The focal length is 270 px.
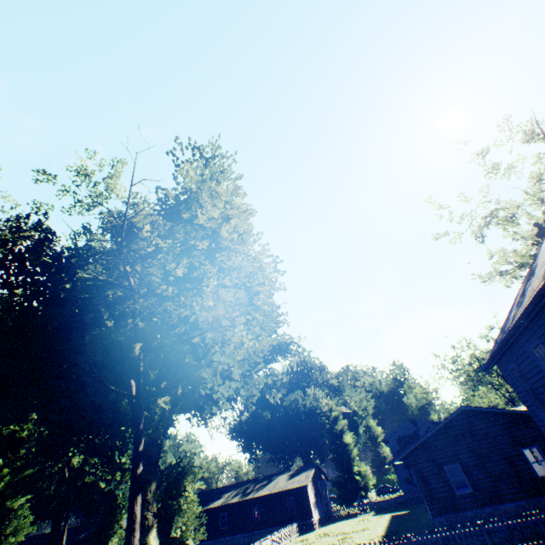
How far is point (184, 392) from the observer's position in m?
20.0

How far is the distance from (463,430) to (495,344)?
1296 cm

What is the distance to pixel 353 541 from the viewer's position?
22922mm

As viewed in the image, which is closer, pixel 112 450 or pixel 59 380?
pixel 59 380

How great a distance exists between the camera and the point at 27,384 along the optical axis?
1470 centimetres

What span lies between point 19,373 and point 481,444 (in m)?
28.6

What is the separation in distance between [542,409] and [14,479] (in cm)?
5848

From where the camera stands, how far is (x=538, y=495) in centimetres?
1695

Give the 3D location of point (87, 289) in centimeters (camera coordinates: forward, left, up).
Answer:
(1252, 851, -76)

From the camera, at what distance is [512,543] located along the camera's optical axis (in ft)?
42.8

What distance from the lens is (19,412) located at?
894 inches

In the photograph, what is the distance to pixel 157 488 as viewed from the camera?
59406 mm

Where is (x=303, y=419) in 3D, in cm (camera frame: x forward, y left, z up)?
(5231, -597, -2820)

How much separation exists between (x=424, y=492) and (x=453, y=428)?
484 cm

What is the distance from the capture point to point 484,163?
2008 centimetres

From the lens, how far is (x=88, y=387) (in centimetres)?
2144

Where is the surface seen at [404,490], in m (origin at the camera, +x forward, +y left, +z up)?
(36.59, -17.78, -29.33)

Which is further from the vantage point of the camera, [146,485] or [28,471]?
[28,471]

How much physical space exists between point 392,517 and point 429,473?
52.7 ft

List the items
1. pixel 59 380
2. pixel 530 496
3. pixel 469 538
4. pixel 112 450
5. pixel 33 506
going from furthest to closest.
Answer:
pixel 33 506, pixel 112 450, pixel 59 380, pixel 530 496, pixel 469 538

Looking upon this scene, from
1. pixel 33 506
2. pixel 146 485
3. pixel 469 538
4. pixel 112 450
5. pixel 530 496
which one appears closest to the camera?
pixel 469 538

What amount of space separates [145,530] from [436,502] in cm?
2212

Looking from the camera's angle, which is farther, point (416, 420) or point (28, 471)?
point (416, 420)
